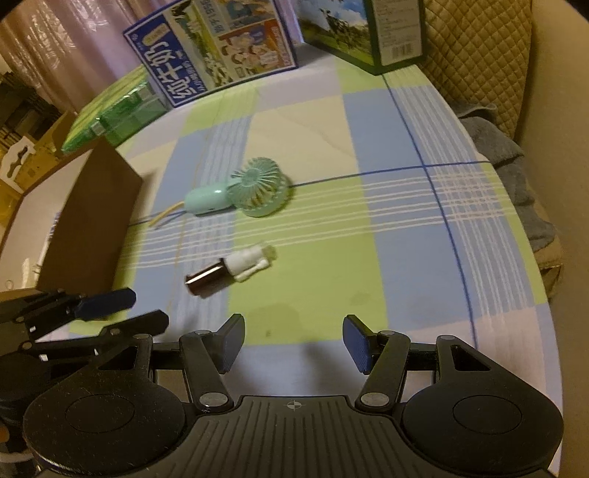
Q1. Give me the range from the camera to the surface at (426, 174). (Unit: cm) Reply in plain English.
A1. 27.5 centimetres from the camera.

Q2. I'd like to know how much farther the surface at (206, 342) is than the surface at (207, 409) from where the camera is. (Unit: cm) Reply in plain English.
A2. About 4.2 centimetres further away.

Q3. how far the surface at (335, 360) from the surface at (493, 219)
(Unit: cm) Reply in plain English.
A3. Roughly 21.3 centimetres.

